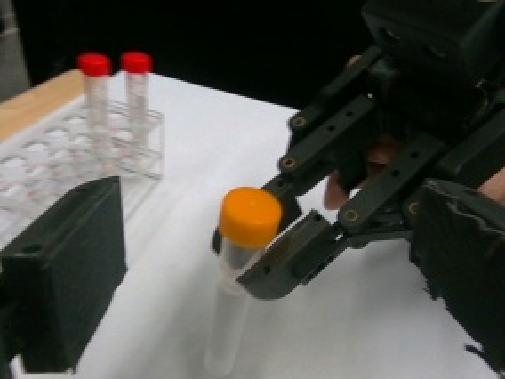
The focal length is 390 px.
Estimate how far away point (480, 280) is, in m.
0.072
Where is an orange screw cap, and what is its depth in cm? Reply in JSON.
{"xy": [253, 210], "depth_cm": 13.3}
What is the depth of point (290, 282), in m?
0.148
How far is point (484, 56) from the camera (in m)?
0.126
